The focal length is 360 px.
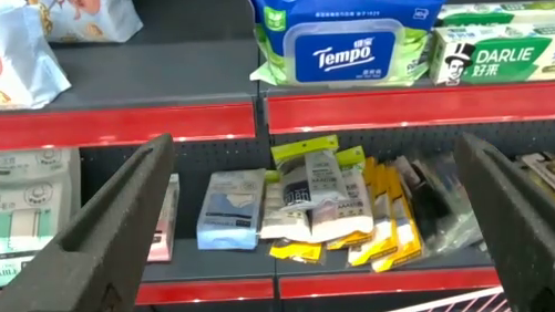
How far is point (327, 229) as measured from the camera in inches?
27.46

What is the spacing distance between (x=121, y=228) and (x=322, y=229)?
63.8 cm

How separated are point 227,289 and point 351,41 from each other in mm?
537

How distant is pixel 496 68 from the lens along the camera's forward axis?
38.3cm

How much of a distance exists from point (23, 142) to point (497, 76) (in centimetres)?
52.8

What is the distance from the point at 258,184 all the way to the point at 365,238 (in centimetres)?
25.3

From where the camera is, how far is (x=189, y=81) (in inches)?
17.01

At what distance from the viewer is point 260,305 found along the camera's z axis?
1004 millimetres

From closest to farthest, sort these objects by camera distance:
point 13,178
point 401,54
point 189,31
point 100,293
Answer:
point 100,293, point 401,54, point 189,31, point 13,178

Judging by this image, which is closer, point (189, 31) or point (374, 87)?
point (374, 87)

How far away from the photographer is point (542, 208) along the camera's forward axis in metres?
0.090

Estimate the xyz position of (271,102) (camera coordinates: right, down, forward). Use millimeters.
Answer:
(-6, -57, 397)

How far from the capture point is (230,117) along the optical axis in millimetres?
407

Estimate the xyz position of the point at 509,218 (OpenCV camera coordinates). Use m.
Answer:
(0.061, 0.016, 0.095)

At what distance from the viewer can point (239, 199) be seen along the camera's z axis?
0.768 meters

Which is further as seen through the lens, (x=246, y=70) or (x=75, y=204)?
(x=75, y=204)

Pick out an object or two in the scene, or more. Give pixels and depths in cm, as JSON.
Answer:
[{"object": "blue wipes pack", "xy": [347, 28], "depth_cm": 33.8}]

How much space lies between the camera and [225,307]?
40.02 inches
